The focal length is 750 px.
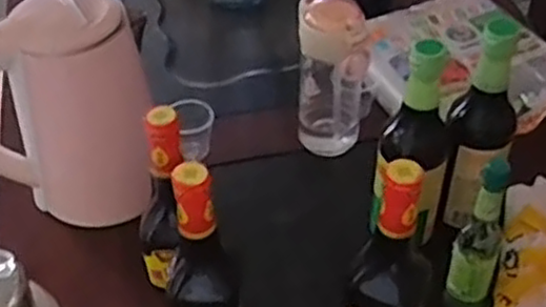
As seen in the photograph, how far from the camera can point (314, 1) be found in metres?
0.85

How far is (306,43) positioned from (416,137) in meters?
0.19

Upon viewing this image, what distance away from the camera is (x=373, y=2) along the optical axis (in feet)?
3.75

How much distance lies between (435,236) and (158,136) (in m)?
0.34

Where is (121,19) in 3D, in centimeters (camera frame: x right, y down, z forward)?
(-15.3, -13.5, 75.6)

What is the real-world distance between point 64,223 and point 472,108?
1.516 ft

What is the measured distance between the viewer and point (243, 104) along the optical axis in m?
1.01

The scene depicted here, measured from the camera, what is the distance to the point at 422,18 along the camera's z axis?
1.02m

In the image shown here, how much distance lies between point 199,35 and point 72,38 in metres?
0.46

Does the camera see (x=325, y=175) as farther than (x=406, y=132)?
Yes

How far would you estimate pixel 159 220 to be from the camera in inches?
27.77

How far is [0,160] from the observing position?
2.617 feet

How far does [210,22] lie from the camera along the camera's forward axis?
117.8 cm

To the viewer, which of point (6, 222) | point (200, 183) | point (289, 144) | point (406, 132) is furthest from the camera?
point (289, 144)

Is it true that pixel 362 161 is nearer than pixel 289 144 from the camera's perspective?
Yes

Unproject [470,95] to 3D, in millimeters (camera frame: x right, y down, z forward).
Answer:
(184, -54, 710)

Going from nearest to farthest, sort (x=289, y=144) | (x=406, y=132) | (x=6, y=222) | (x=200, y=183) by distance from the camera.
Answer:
(x=200, y=183) < (x=406, y=132) < (x=6, y=222) < (x=289, y=144)

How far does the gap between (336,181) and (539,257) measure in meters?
0.24

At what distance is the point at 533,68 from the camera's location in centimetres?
96.2

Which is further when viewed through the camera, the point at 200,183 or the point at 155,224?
the point at 155,224

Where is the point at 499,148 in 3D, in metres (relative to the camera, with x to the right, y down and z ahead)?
(0.221, -0.004, 0.744)

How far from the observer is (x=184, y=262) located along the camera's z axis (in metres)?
0.64

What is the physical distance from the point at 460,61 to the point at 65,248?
1.772ft
